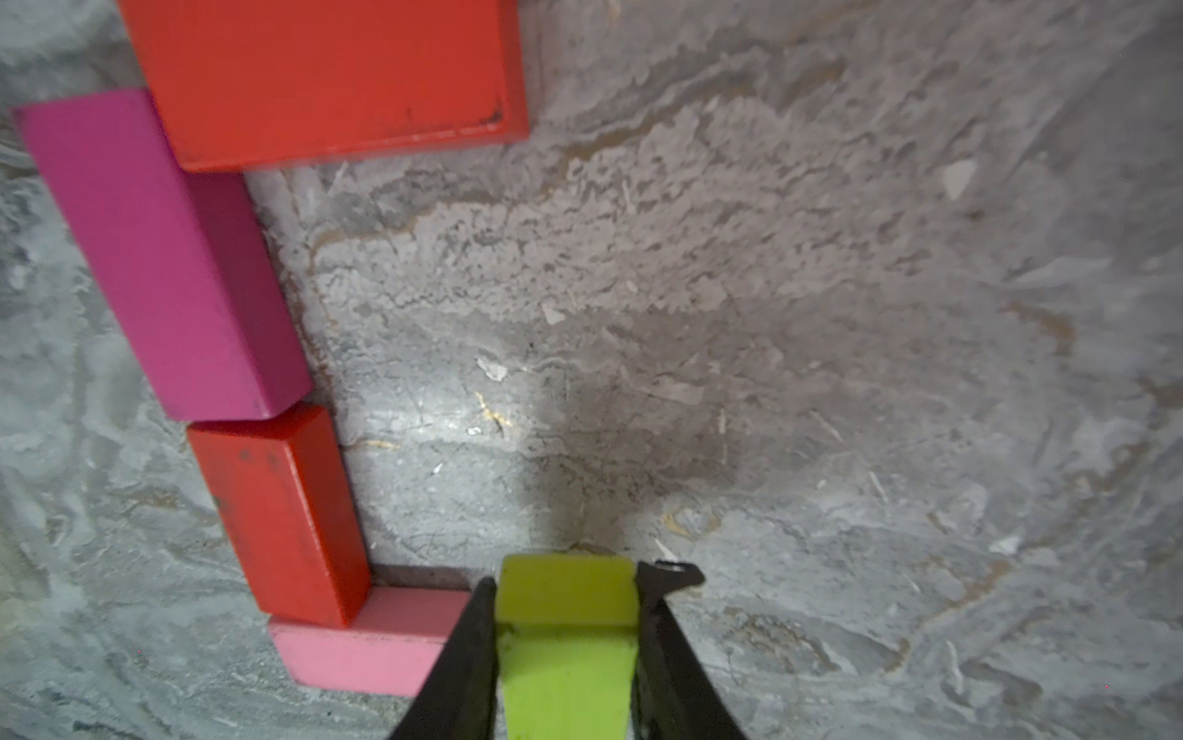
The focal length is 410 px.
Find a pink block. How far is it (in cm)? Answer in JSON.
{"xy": [162, 224], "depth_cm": 7.6}
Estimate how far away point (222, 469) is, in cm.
10.0
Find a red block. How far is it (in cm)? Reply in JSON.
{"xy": [273, 468], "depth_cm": 9.7}
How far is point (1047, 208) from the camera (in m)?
0.073
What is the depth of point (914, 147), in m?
0.072
